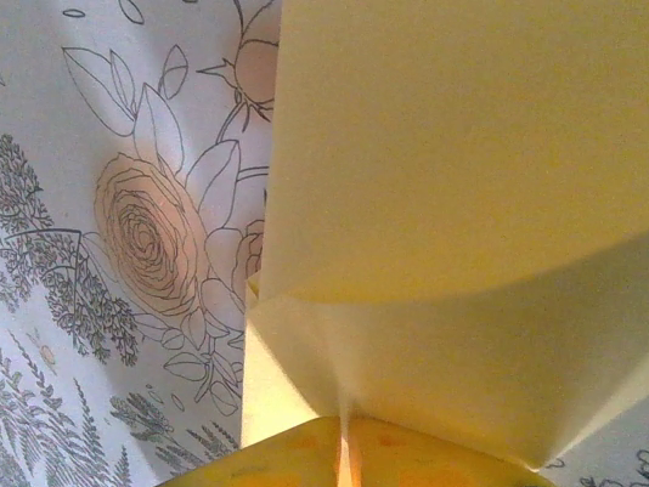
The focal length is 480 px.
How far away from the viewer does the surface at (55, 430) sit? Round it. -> Roughly 19 cm from the viewpoint.
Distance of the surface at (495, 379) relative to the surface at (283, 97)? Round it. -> My estimate is 6 cm.
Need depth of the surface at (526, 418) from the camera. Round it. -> I'd estimate 7 cm.
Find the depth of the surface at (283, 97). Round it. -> Its depth is about 8 cm.
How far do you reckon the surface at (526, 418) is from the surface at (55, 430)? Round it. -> 19 cm or so.
